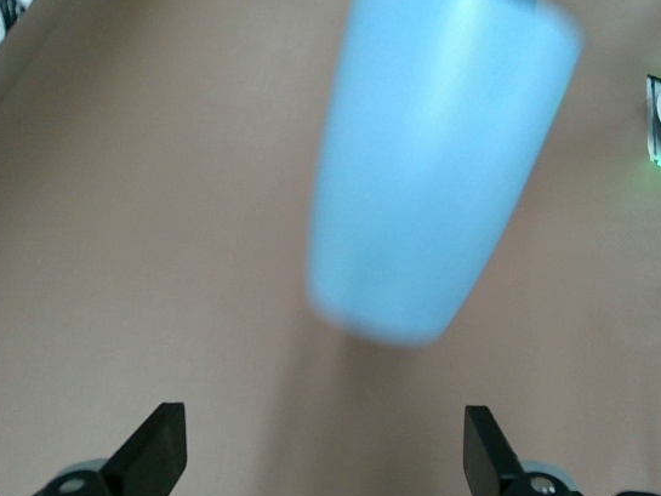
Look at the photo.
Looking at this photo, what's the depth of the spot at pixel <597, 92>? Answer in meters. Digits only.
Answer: 0.767
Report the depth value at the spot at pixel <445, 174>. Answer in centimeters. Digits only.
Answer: 21.4
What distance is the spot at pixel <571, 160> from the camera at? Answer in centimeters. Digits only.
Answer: 70.3
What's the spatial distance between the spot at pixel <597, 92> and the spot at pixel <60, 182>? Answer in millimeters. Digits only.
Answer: 814
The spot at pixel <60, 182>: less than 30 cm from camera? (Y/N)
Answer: N
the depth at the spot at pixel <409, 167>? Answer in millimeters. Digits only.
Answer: 218
